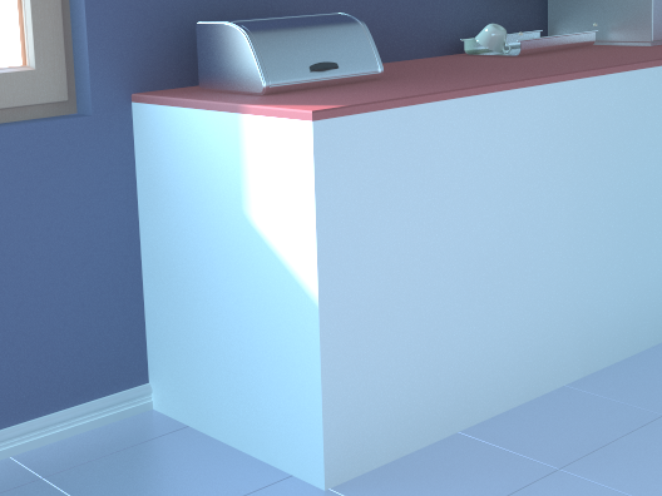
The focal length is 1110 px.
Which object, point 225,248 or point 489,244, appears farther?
point 489,244

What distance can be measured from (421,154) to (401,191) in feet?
0.29

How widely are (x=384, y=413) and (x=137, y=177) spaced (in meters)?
0.77

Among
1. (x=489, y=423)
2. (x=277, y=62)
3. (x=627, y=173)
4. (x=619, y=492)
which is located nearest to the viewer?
(x=619, y=492)

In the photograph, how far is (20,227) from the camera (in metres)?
2.33

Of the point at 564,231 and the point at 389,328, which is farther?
the point at 564,231

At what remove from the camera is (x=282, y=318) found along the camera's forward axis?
2.22 m

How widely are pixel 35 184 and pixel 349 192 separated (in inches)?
27.3

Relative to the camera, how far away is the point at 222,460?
237 centimetres

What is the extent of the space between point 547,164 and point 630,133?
34 centimetres

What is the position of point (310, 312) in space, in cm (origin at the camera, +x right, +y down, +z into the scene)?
(-4, 12, 215)

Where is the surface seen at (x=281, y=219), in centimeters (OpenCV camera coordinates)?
(-10, -6, 217)

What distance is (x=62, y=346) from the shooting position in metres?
2.45

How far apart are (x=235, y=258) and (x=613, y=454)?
874 mm

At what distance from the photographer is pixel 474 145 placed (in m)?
2.38

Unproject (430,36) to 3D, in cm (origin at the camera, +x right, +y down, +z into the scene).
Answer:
(28, -59, 312)

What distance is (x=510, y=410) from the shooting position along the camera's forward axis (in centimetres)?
261

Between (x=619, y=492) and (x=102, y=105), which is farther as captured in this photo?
(x=102, y=105)

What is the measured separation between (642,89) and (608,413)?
804 mm

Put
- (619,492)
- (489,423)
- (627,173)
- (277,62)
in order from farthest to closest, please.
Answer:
(627,173), (489,423), (277,62), (619,492)

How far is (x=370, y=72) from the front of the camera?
2524 millimetres

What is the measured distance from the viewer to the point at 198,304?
7.95 ft

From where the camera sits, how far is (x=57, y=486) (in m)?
2.25
